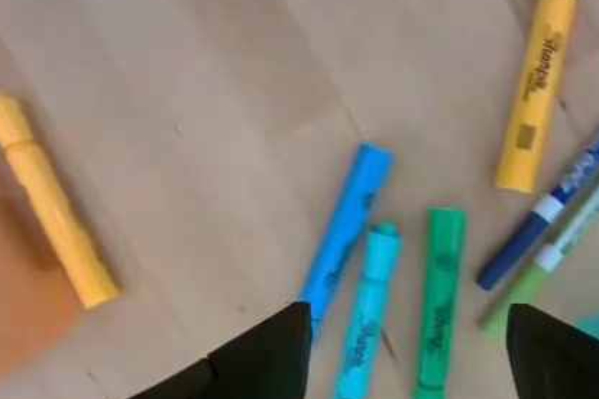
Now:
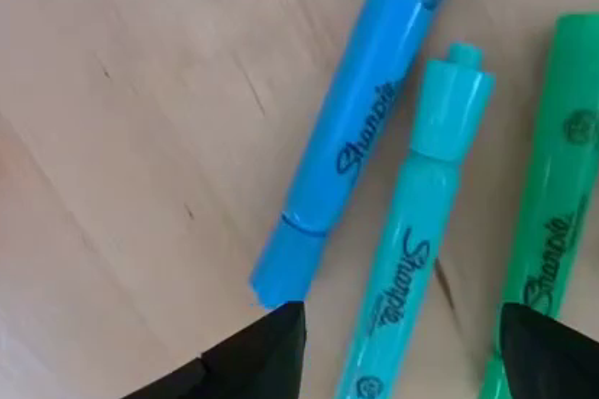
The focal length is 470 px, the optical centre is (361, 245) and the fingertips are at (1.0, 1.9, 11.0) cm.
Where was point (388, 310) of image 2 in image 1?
[354, 359]
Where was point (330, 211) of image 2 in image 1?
[321, 307]
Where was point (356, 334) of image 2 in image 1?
[337, 375]
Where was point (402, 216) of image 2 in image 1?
[360, 308]
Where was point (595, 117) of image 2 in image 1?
[451, 257]
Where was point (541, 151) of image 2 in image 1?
[428, 273]
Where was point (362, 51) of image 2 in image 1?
[335, 228]
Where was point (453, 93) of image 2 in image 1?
[381, 247]
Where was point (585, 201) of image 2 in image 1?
[452, 297]
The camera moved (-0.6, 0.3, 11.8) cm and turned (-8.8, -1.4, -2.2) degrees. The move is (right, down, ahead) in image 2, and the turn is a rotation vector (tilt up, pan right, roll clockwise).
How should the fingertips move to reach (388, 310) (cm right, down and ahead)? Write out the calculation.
Same point in image 1: (354, 359)
Lens distortion: small
Corrected for the turn = (354, 359) rotated by (8.8, 1.4, 2.2) degrees = (363, 285)
Parallax in x = 363 − 388 = -25 px
Pixels from centre = 363 − 361 = 2 px
Depth = (focal length × move right − pixels from centre × move ahead) ÷ parallax = (470 × (-0.6) − 2 × 11.8) ÷ (-25) = (-282 − 23.6) ÷ (-25) = -305.6 ÷ (-25) = 12.2 cm
Right of the camera = (x − centre x) × depth ÷ focal length = (388 − 361) × 12.2 ÷ 470 = 0.7 cm
Down from the camera = (y − centre y) × depth ÷ focal length = (310 − 245) × 12.2 ÷ 470 = 1.7 cm
Offset = (right, down, depth) − fingertips = (0.7, 1.7, 12.2) − (1.0, 1.9, 11.0) = (-0.3, -0.2, 1.2) cm
Between the fingers? maybe
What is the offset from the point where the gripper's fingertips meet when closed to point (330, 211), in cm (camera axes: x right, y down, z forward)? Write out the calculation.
Same point in image 1: (321, 307)
Lens distortion: small
Corrected for the turn = (321, 307) rotated by (8.8, 1.4, 2.2) degrees = (332, 233)
Parallax in y = 233 − 211 = 22 px
Pixels from centre = 233 − 245 = -12 px
Depth = (focal length × move down − pixels from centre × move ahead) ÷ parallax = (470 × 0.3 − (-12) × 11.8) ÷ 22 = (141 − (-141.6)) ÷ 22 = 282.6 ÷ 22 = 12.8 cm
Right of the camera = (x − centre x) × depth ÷ focal length = (330 − 361) × 12.8 ÷ 470 = -0.8 cm
Down from the camera = (y − centre y) × depth ÷ focal length = (211 − 245) × 12.8 ÷ 470 = -0.9 cm
Offset = (right, down, depth) − fingertips = (-0.8, -0.9, 12.8) − (1.0, 1.9, 11.0) = (-1.8, -2.8, 1.8) cm
Between the fingers? no
